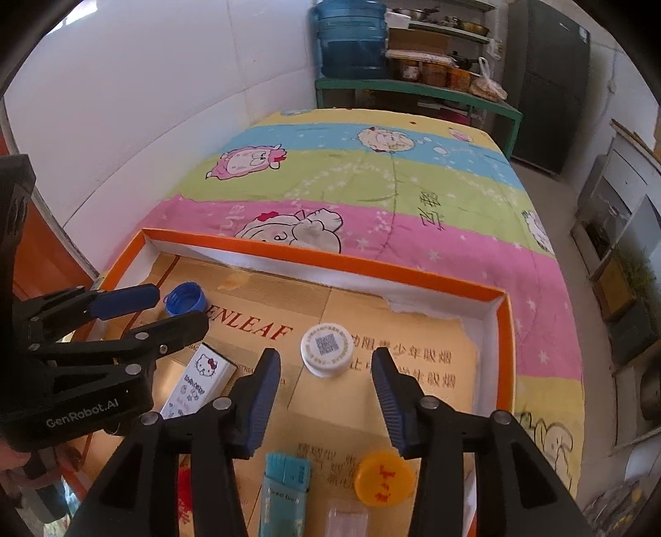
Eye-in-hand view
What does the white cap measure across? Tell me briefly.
Best guess: 30 mm.
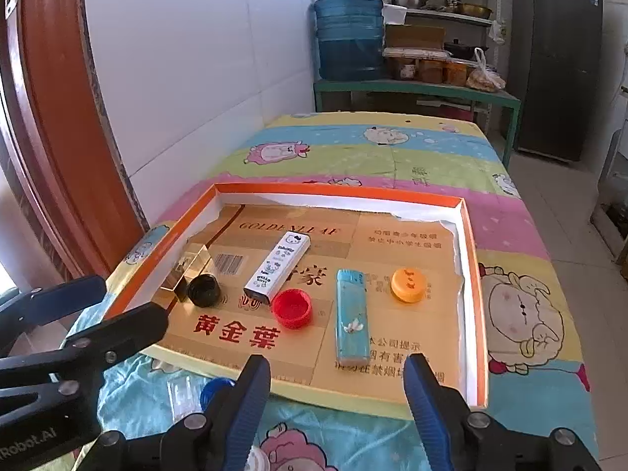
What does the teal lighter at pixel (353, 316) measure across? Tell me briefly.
Best guess: 23 mm.
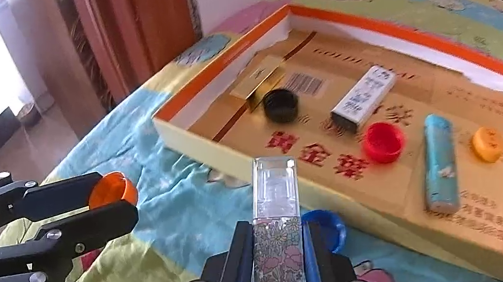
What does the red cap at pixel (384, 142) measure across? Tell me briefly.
Best guess: 32 mm.
